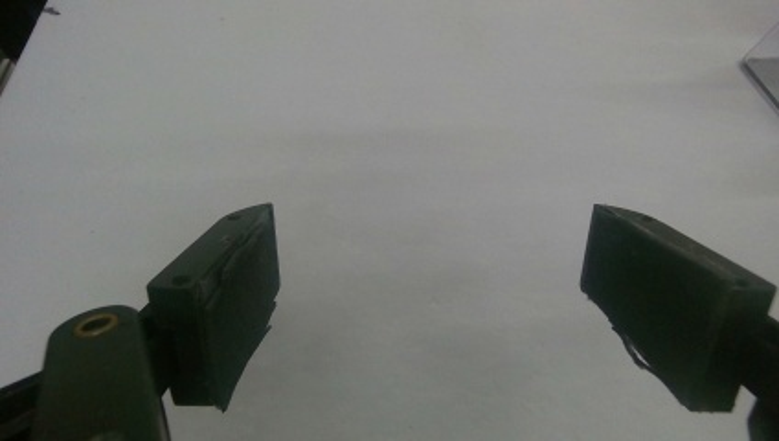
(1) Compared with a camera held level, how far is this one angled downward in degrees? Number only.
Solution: 58
